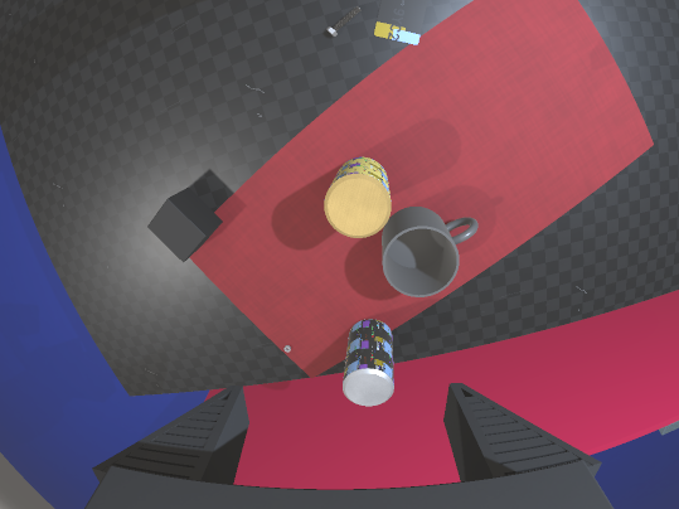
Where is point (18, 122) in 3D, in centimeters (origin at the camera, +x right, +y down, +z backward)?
(-56.9, -24.3, -47.4)

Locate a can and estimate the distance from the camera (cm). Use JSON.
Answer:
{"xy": [359, 198], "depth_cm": 36.1}

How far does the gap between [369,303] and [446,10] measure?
41.0 cm

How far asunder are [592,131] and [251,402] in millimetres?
945

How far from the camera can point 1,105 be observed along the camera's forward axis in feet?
1.515

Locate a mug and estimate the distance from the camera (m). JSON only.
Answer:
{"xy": [422, 251], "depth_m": 0.501}

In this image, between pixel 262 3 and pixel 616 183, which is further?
pixel 616 183

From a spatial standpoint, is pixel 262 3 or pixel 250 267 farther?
pixel 250 267

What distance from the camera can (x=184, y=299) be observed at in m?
0.574

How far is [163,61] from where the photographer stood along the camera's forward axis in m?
0.431

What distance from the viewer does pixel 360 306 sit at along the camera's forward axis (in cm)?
54.8

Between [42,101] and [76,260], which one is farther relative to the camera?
[76,260]

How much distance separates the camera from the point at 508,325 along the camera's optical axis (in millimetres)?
538

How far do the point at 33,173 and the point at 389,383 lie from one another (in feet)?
2.246

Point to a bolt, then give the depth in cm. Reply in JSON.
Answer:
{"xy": [343, 22], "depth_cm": 39.2}

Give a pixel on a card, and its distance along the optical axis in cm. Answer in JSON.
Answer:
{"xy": [402, 9], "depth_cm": 38.6}

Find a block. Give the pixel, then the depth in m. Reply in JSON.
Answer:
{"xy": [184, 223], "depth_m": 0.455}

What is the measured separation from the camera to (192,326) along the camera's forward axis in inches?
23.42

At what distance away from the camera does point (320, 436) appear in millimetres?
752

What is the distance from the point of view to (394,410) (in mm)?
766

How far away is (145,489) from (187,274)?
533 mm

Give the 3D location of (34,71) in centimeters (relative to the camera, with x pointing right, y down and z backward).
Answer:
(-50.8, -31.5, -43.8)
